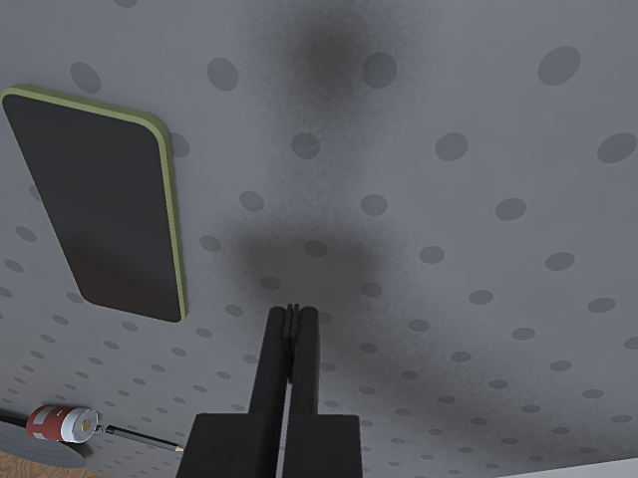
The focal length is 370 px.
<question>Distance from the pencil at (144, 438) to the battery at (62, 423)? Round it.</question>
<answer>0.09 m</answer>
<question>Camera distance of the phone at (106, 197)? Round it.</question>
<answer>0.18 m</answer>
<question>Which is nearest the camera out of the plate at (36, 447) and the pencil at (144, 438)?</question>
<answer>the pencil</answer>
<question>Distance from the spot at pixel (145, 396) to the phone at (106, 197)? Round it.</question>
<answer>0.26 m</answer>
